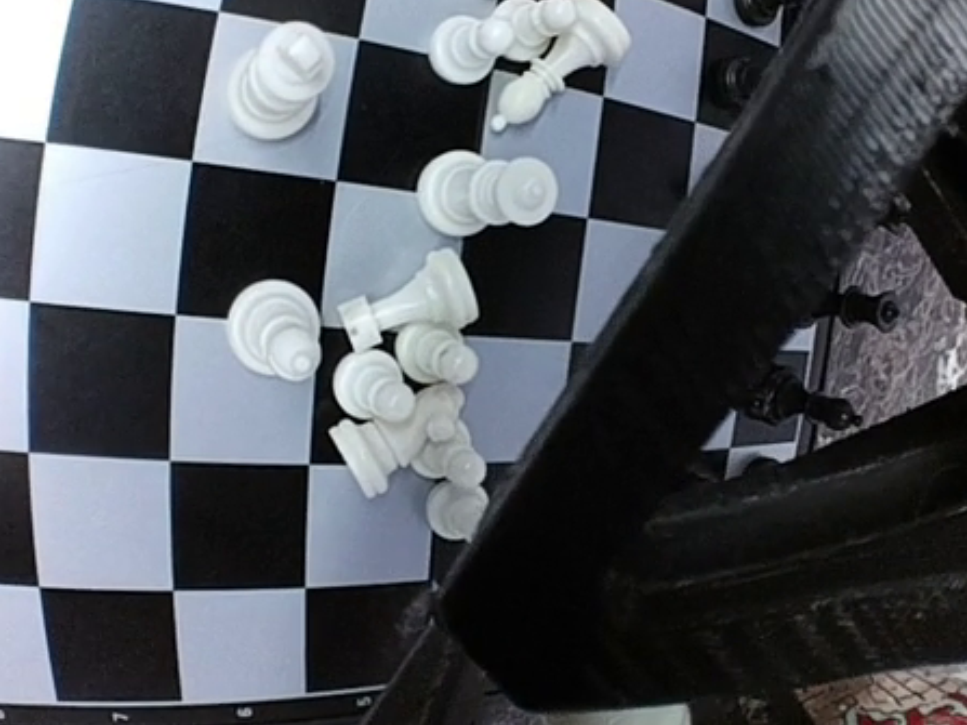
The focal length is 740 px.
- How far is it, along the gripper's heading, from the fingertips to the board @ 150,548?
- 0.033 metres.
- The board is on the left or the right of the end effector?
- Left.
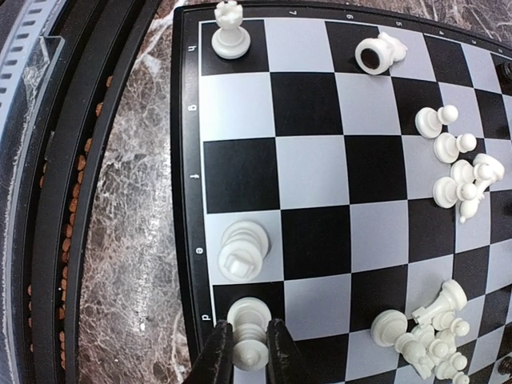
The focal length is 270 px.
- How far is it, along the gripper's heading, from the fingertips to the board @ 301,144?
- 0.053 metres.
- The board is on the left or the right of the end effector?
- Right.
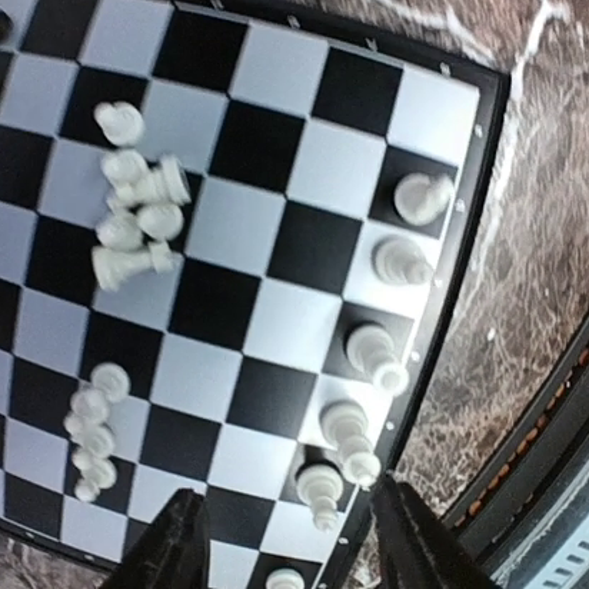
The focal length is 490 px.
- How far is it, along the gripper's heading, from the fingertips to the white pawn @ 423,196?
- 0.105 metres.
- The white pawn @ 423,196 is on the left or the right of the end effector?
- Right.
